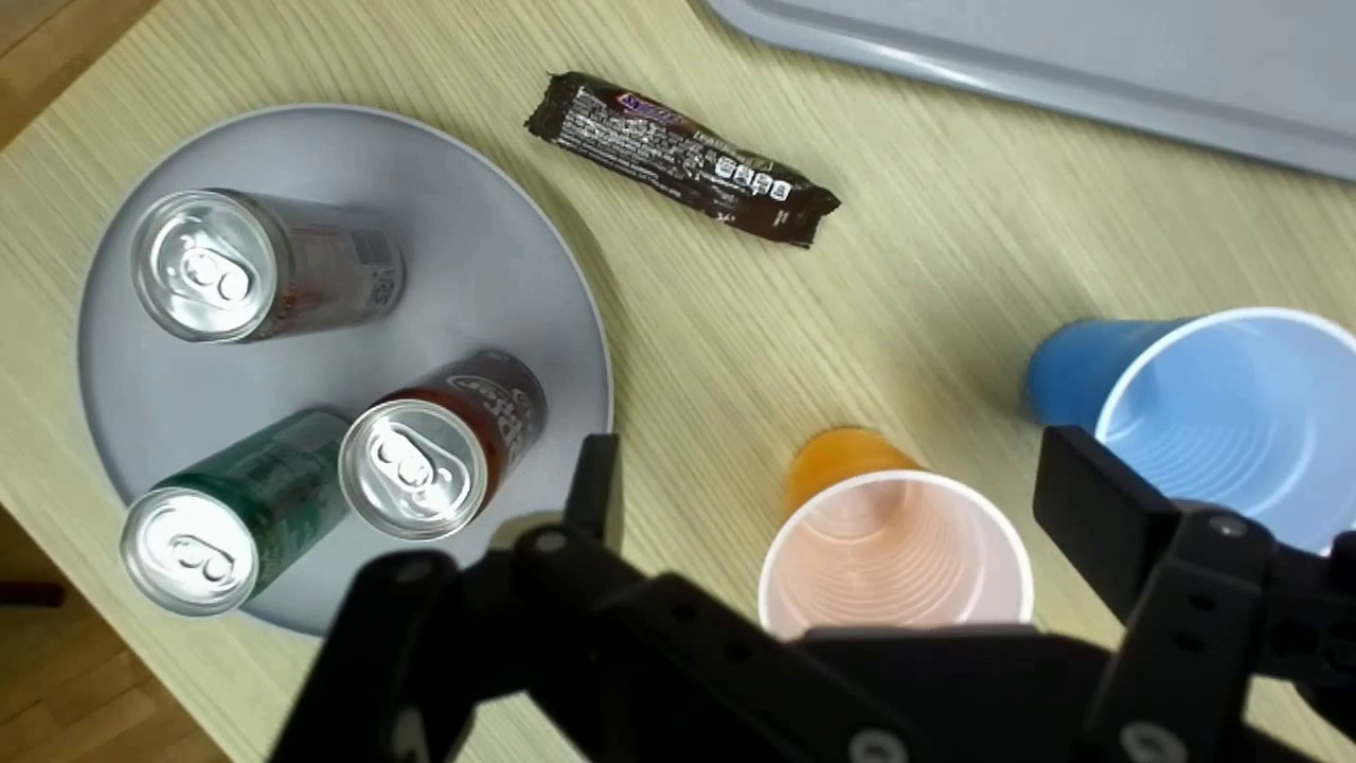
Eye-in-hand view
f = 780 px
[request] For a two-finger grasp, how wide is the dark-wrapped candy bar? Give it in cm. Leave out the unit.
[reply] 3.4
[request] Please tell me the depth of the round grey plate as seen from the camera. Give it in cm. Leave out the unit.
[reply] 36.4
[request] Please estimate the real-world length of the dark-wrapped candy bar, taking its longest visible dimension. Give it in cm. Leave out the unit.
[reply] 13.1
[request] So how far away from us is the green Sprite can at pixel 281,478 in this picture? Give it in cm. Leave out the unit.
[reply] 31.2
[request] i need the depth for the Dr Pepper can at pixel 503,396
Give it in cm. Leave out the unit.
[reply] 32.1
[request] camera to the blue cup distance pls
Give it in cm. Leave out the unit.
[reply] 29.4
